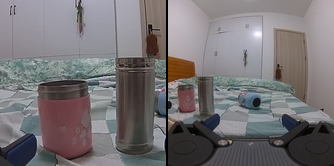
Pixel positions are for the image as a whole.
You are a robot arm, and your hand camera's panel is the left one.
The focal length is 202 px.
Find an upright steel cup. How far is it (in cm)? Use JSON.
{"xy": [134, 105], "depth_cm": 29.4}
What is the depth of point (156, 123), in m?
0.438
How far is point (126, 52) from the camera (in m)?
2.353
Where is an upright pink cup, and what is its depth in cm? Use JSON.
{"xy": [64, 119], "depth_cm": 27.5}
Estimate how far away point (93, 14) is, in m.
2.313
